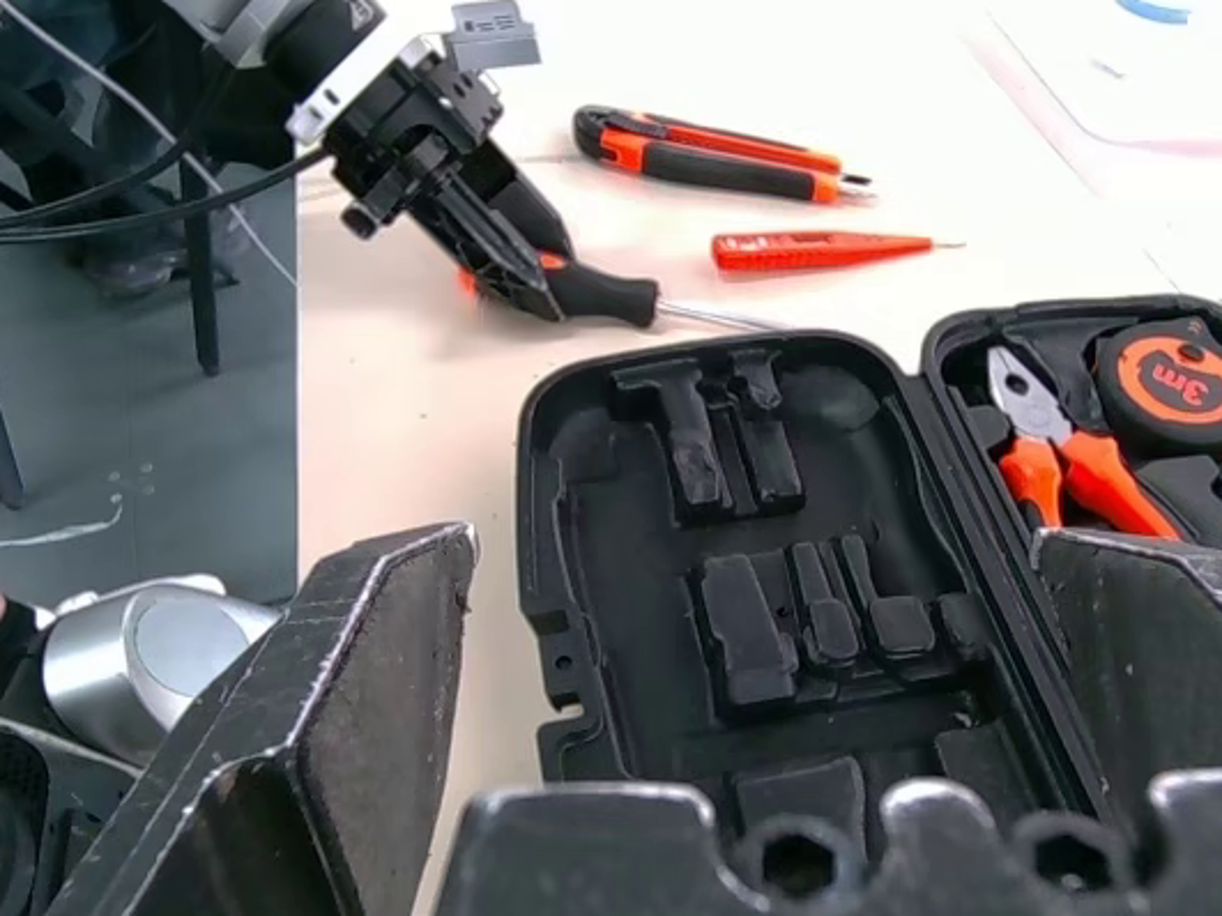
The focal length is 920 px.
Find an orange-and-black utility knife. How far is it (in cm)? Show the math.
Pixel: (650, 146)
Edge pixels: (574, 129), (871, 193)
Span in the image = sqrt((871 - 574)^2 + (193 - 129)^2) = 304 px
Physical span ≈ 15.3 cm
Distance = focal length * physical span / span in the image = 920 * 15.3 / 304 = 46.3 cm
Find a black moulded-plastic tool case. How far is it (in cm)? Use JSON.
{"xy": [792, 613], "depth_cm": 28.3}
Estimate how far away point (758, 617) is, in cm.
27.5
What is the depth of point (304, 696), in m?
0.061
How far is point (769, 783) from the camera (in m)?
0.247
